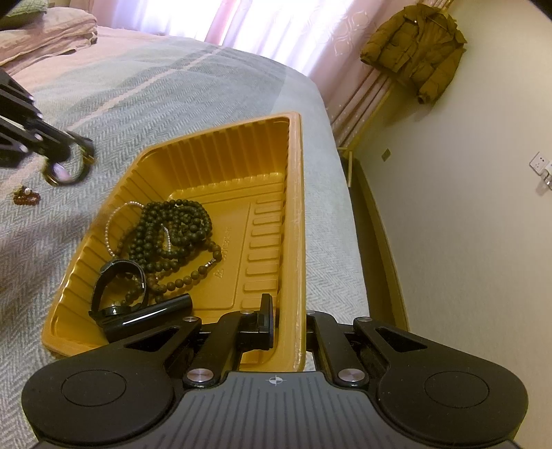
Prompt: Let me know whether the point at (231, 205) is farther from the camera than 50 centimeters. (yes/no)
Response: no

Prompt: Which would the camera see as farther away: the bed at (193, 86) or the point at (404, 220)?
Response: point at (404, 220)

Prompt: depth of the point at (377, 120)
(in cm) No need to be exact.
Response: 169

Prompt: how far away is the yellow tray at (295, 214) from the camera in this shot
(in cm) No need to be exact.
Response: 15

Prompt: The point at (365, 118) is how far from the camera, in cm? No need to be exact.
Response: 165

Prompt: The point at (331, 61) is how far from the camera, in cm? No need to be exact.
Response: 141

